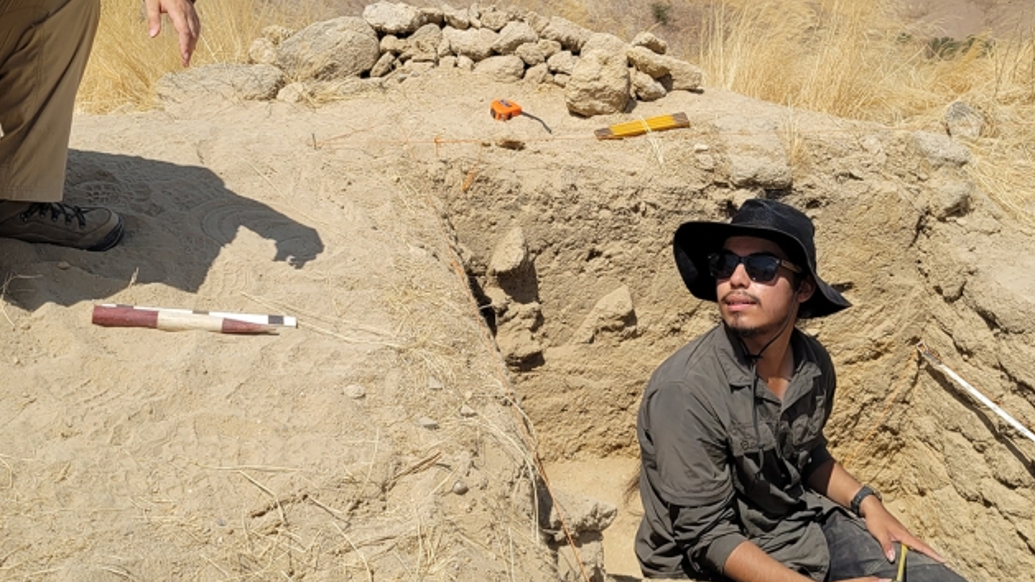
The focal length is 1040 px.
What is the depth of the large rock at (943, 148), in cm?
453.5
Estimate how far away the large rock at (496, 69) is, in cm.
528.9
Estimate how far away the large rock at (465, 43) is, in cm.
541.0
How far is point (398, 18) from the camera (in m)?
5.469
